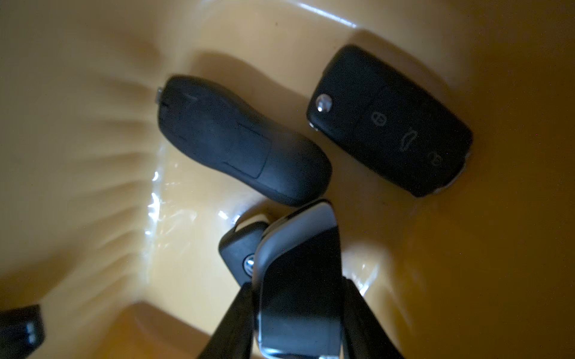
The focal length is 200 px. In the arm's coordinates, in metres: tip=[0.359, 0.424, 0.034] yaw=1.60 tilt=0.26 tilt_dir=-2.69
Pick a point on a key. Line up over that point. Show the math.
Key: pixel (300, 249)
Spot straight below the gripper: (292, 292)
Gap right in the image ≈ 0.004 m
Gap up in the image ≈ 0.029 m
Image right, in the arm's axes = (cos(yaw), sin(yaw)) = (cos(1.60), sin(1.60)) = (-0.029, 1.000)
Image up, in the arm's axes = (-sin(yaw), cos(yaw)) = (-1.000, -0.029)
Move = gap right × image right + gap up × image up = 0.004 × (-0.029, 1.000) + 0.029 × (-1.000, -0.029) = (-0.029, 0.003) m
Target = tip + move = (0.359, 0.424) + (-0.029, 0.003) = (0.330, 0.427) m
Distance to move = √((-0.029)² + 0.003²) = 0.029 m
Lined up before moving (within 0.02 m)? 0.029 ≥ 0.02, so no
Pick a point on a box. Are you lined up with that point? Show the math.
Box: pixel (93, 139)
Spot straight below the gripper: (292, 292)
Gap right in the image ≈ -0.074 m
Gap up in the image ≈ 0.066 m
Image right, in the arm's axes = (cos(yaw), sin(yaw)) = (cos(1.60), sin(1.60)) = (-0.029, 1.000)
Image up, in the arm's axes = (-sin(yaw), cos(yaw)) = (-1.000, -0.029)
Move = gap right × image right + gap up × image up = -0.074 × (-0.029, 1.000) + 0.066 × (-1.000, -0.029) = (-0.064, -0.076) m
Target = tip + move = (0.359, 0.424) + (-0.064, -0.076) = (0.295, 0.348) m
Distance to move = √((-0.064)² + (-0.076)²) = 0.099 m
Lined up (within 0.02 m)? 0.099 ≥ 0.02, so no
